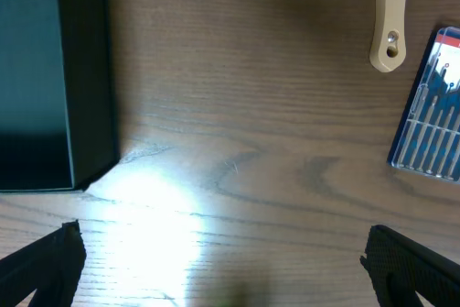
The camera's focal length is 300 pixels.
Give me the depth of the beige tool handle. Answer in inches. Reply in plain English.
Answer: Measured from the camera, the beige tool handle is 10.0 inches away.
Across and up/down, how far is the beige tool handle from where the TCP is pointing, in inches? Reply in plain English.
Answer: In the plane at right angles to the fingers, the tool must move to align with the beige tool handle by 5.6 inches to the right and 1.6 inches up.
